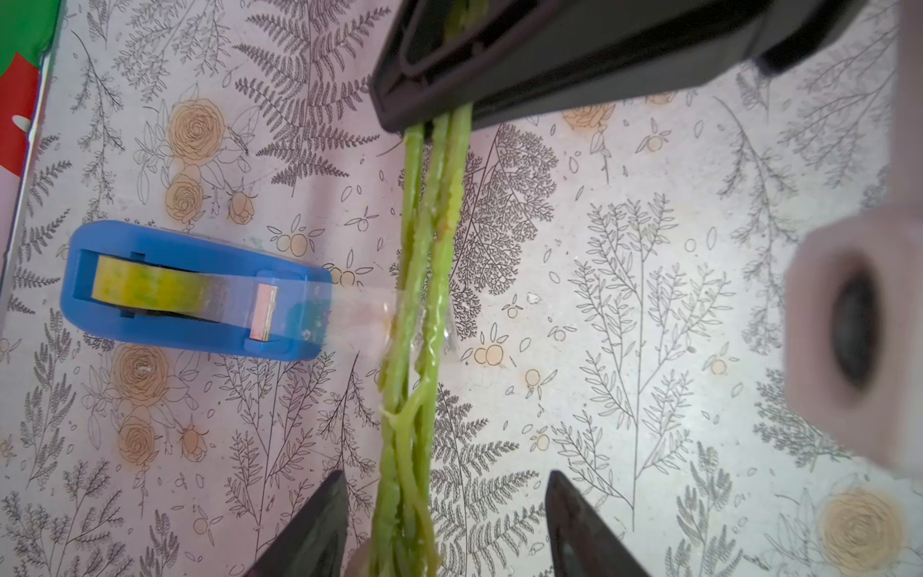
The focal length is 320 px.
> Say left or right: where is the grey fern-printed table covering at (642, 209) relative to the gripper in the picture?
Right.
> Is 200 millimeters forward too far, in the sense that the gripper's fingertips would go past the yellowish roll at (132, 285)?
Yes.
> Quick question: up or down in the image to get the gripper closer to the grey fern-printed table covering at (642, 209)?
Up.
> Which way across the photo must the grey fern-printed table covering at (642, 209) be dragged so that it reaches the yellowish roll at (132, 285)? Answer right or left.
Left.
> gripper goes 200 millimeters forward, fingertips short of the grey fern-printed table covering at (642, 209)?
No.
